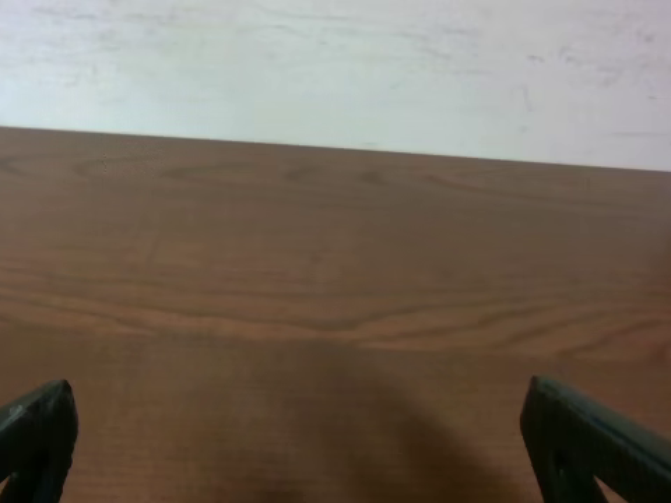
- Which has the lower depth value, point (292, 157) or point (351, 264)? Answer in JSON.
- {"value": "point (351, 264)"}
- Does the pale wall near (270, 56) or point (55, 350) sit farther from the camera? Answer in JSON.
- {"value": "pale wall near (270, 56)"}
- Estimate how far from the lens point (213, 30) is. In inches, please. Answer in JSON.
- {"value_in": 20.1}
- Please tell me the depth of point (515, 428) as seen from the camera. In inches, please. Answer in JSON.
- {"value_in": 11.0}
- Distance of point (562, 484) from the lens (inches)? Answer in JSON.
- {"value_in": 3.4}
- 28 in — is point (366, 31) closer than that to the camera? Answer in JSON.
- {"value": true}
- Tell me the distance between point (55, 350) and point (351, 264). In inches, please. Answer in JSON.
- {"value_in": 9.2}
